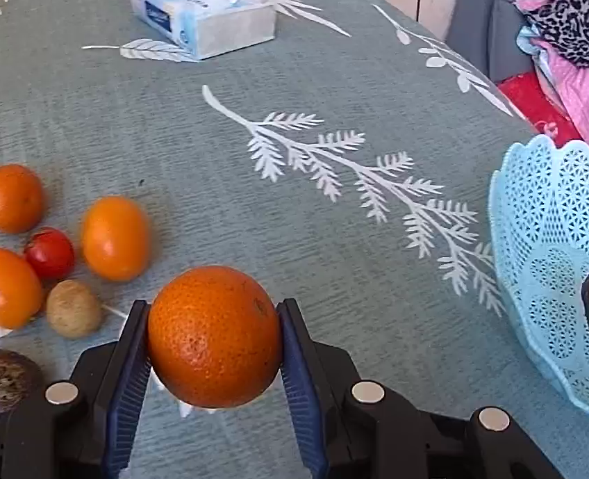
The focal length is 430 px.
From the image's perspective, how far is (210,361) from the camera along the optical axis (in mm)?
96

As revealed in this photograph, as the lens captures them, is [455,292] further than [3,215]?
Yes

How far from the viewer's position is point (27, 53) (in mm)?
306

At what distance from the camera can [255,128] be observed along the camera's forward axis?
296 millimetres

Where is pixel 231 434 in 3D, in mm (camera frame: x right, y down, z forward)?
(-25, 87, 174)

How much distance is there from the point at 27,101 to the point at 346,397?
31.3 centimetres

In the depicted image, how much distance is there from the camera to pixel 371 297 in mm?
233

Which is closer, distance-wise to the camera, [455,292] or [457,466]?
[457,466]

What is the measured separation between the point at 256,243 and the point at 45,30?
31.3 centimetres

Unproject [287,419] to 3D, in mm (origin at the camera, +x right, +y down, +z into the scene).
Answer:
(0, 82, 183)

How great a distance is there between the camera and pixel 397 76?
381 mm

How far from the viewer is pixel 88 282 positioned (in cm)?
20.1

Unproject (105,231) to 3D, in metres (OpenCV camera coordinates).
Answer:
(-0.089, -0.003, 0.188)

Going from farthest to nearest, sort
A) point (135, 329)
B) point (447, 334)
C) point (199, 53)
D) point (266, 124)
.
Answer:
1. point (199, 53)
2. point (266, 124)
3. point (447, 334)
4. point (135, 329)

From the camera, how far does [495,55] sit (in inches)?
52.63

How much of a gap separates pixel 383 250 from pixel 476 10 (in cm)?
150.6

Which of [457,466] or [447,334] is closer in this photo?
[457,466]

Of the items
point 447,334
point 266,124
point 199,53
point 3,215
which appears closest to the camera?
point 3,215

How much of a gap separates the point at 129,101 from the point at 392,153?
200 millimetres

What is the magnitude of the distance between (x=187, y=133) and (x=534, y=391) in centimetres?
27.9

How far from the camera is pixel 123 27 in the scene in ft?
1.178

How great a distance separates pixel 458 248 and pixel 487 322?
54mm

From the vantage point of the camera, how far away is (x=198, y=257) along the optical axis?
0.226 meters
